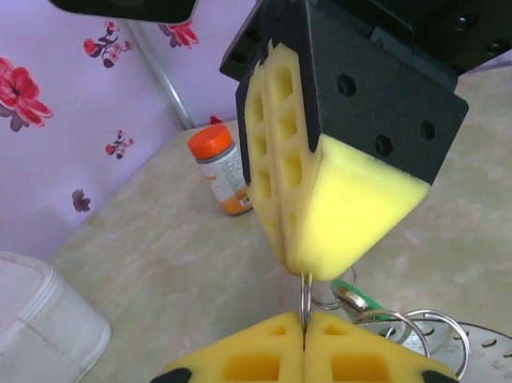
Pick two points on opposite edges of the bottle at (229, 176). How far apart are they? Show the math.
True size ~ 11.6 cm
Edge pixels: (203, 129), (248, 211)
Size in pixels = sqrt((248 - 203)**2 + (211 - 129)**2) = 94 px
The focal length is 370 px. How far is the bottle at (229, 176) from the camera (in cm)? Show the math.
Depth = focal length * true size / size in pixels = 370 * 11.6 / 94 = 45.7 cm
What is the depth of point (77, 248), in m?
0.554
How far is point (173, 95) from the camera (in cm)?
83.8
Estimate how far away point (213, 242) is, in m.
0.451
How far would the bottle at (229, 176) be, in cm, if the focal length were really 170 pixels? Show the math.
Depth = focal length * true size / size in pixels = 170 * 11.6 / 94 = 21.0 cm
